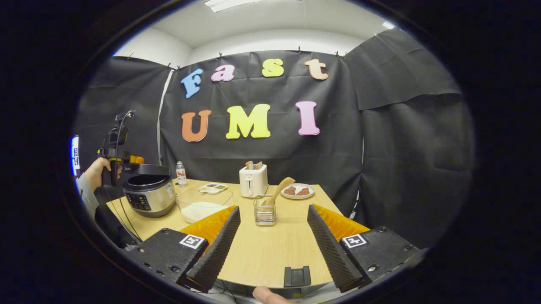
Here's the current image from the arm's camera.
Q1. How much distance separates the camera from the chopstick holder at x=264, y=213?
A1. 44cm

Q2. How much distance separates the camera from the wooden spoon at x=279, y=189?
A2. 46cm

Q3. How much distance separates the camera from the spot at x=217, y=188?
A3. 80cm

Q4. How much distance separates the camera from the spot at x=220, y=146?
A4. 104cm

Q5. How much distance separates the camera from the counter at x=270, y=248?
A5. 31cm

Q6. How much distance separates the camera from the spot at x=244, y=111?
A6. 105cm

